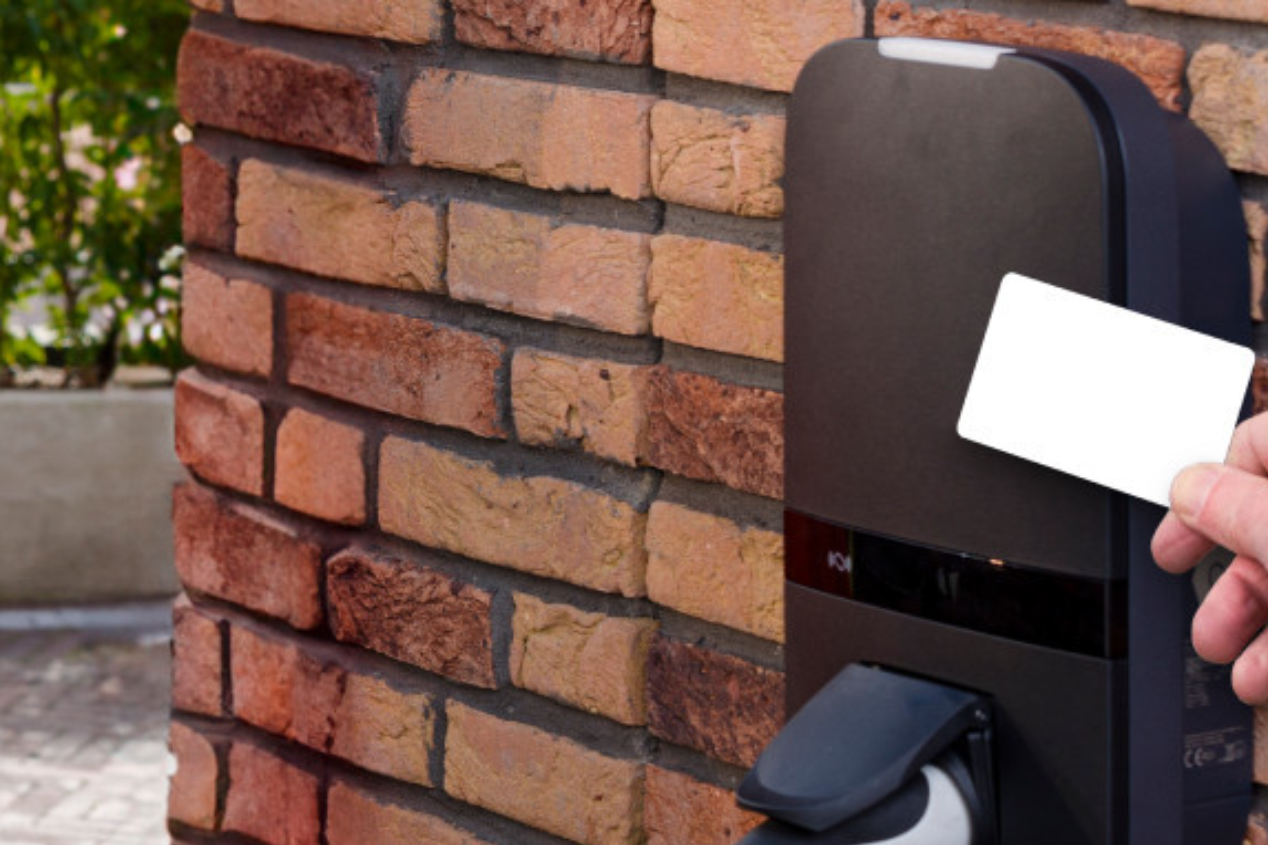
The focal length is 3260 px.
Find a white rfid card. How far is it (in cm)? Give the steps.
Pixel: (1100, 390)
Endpoints: (977, 361), (1238, 419)
Size in pixels = √((1238 − 977)² + (419 − 361)²) = 267 px
True size ≈ 8.8 cm
Depth = focal length × true size / size in pixels = 3260 × 8.8 / 267 = 107.4 cm
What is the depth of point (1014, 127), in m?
1.078
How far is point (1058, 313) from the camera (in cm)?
107.5
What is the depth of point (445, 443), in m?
1.447
